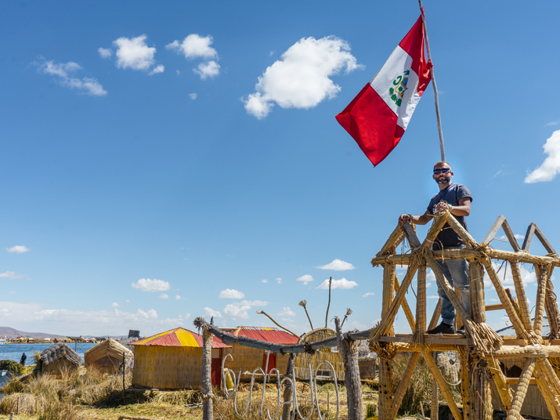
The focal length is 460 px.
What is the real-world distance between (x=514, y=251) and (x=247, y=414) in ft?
32.9

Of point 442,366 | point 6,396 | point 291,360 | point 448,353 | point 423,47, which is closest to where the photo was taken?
point 423,47

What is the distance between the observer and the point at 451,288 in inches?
179

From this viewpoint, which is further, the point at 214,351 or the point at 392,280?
the point at 214,351

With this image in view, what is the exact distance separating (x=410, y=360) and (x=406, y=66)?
4338mm

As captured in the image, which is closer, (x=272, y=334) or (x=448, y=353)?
(x=448, y=353)

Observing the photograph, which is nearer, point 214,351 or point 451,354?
point 451,354

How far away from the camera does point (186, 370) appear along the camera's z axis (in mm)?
24748

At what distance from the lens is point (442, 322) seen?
17.4 feet

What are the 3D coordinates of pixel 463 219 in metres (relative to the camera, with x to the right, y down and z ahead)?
(2.11, 0.10, 5.15)

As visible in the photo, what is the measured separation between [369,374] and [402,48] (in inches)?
992

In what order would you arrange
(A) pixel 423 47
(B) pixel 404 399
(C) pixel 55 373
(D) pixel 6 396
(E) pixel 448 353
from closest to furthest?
(A) pixel 423 47 < (E) pixel 448 353 < (B) pixel 404 399 < (D) pixel 6 396 < (C) pixel 55 373

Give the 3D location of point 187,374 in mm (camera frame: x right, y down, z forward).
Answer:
(-4950, 8853, 24707)

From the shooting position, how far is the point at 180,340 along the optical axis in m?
25.5

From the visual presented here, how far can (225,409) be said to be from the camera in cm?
1384

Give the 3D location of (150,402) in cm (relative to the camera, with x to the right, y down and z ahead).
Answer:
(-621, 929, 2218)

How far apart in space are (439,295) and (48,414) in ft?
48.7

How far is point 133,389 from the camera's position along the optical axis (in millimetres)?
23851

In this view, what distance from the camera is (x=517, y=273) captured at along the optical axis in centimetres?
520

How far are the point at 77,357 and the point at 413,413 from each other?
26.3 metres

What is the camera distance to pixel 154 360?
24902 mm

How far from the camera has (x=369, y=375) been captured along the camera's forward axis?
2837 cm

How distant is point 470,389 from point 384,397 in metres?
1.52
